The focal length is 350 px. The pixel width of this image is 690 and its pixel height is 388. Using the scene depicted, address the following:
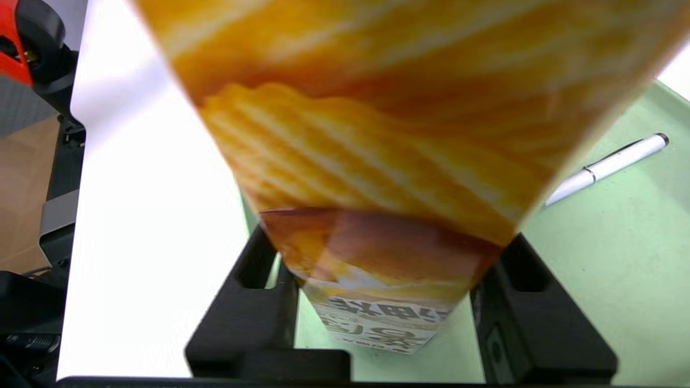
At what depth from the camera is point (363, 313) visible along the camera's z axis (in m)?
0.130

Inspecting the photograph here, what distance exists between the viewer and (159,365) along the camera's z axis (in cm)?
20.4

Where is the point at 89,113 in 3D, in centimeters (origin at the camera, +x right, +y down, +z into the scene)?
(-26.0, -8.6, 35.0)

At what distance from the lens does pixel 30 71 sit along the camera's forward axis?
41.8 centimetres

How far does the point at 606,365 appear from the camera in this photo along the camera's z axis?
7.2cm

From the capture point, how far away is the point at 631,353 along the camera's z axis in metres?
0.164

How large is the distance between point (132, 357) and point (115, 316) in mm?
33

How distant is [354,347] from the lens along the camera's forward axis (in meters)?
0.187

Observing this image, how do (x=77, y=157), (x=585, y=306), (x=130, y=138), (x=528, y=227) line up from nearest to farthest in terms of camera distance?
1. (x=585, y=306)
2. (x=528, y=227)
3. (x=130, y=138)
4. (x=77, y=157)

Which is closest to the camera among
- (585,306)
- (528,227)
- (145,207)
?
(585,306)

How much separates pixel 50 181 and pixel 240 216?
0.402 metres

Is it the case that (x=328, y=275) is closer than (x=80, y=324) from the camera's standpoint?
Yes

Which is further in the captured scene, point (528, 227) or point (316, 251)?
point (528, 227)

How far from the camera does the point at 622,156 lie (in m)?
0.209

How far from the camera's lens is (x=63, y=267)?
1.343 feet

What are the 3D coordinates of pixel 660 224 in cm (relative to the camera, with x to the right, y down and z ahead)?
(17.3, 1.4, 19.3)

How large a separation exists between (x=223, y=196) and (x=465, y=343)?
0.190m

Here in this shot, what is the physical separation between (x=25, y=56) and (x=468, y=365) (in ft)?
1.810

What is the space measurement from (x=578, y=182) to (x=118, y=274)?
0.306 meters

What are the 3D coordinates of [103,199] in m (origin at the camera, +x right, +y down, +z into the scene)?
(-0.199, 0.000, 0.284)

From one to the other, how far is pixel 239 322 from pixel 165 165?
0.820 ft

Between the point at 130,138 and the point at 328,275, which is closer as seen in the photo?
the point at 328,275

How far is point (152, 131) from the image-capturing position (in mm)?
316
